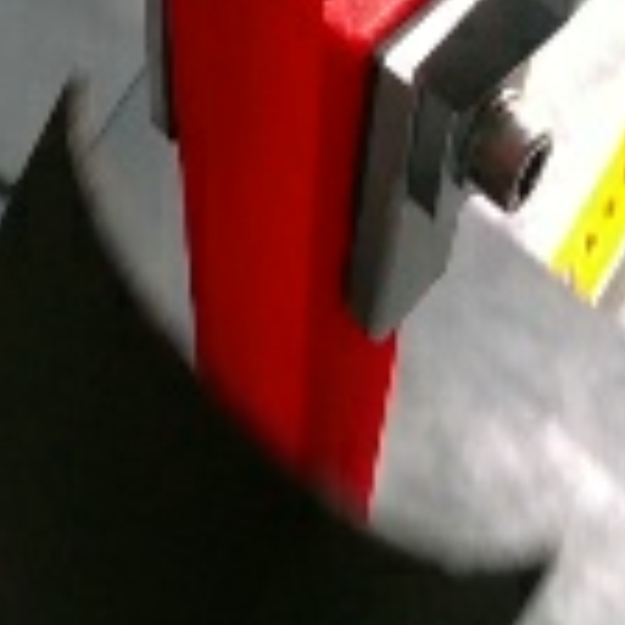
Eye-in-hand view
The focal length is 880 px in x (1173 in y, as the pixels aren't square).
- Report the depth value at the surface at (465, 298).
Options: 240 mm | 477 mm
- 477 mm
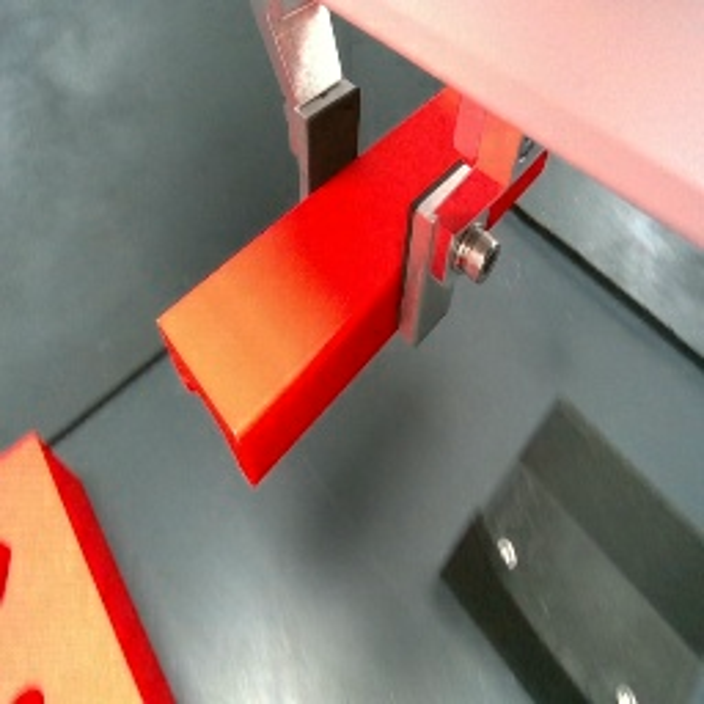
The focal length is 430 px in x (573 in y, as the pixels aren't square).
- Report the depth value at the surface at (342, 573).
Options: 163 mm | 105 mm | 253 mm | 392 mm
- 253 mm
